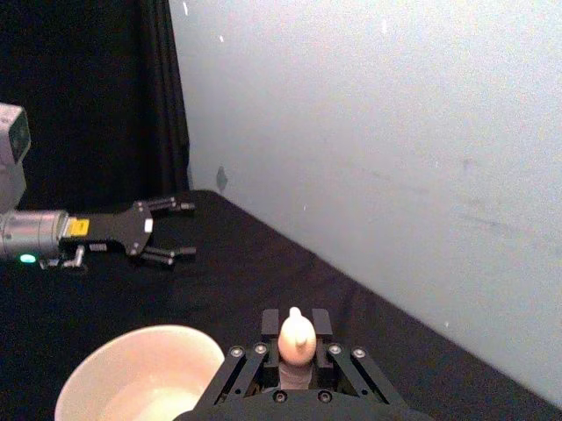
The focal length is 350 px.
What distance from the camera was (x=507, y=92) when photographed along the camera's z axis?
1.056 ft

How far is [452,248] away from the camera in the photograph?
1.325ft

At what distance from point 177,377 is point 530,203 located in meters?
0.382

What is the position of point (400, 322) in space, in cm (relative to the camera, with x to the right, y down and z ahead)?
(15.9, 14.5, 44.8)

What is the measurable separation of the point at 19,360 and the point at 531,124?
23.10 inches

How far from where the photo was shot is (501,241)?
14.03 inches

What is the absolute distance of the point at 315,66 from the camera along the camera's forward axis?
522 millimetres

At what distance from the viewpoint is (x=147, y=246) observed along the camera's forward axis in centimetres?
39.8

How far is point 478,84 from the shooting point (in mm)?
342

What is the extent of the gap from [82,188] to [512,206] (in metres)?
0.960

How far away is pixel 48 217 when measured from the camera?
15.08 inches

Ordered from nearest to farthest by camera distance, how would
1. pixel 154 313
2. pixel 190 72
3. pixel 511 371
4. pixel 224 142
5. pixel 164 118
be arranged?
pixel 511 371
pixel 154 313
pixel 224 142
pixel 190 72
pixel 164 118

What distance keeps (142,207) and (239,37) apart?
426 millimetres

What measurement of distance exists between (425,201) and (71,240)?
414mm

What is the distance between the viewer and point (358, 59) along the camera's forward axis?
0.455 m

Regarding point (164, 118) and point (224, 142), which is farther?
point (164, 118)

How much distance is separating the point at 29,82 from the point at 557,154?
989mm

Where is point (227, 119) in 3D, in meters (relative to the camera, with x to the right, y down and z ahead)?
(-0.117, -0.209, 0.793)

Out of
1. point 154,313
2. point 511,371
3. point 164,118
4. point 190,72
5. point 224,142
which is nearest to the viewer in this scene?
point 511,371

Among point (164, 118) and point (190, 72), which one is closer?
point (190, 72)

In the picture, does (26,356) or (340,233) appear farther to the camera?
(340,233)

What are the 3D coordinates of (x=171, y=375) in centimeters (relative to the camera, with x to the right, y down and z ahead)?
(-10.6, 16.4, 34.0)

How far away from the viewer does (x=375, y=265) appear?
1.681ft
